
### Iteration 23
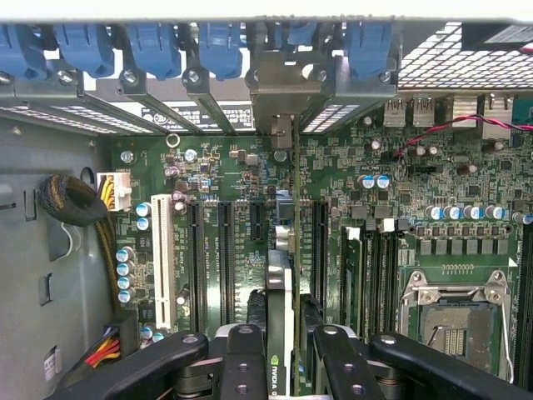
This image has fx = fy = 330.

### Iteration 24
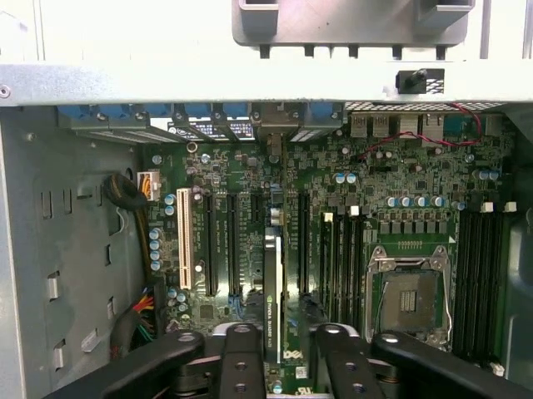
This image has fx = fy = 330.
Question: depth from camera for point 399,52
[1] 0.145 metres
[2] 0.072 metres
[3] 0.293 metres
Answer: [3]

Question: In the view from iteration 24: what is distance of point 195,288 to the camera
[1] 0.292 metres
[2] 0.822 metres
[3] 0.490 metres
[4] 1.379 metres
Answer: [1]

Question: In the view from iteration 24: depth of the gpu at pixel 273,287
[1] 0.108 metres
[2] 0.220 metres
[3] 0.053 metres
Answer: [2]

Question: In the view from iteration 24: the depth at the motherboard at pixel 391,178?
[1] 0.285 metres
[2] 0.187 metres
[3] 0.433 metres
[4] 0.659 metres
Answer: [1]

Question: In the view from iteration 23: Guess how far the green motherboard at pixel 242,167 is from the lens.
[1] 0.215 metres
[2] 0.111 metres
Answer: [1]

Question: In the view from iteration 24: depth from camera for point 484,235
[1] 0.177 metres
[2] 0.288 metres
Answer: [2]

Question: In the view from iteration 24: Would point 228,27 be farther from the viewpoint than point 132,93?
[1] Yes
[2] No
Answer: [1]

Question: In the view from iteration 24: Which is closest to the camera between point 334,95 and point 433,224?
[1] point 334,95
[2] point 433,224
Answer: [1]

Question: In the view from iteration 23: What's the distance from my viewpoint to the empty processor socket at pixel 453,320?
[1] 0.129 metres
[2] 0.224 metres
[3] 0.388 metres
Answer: [2]

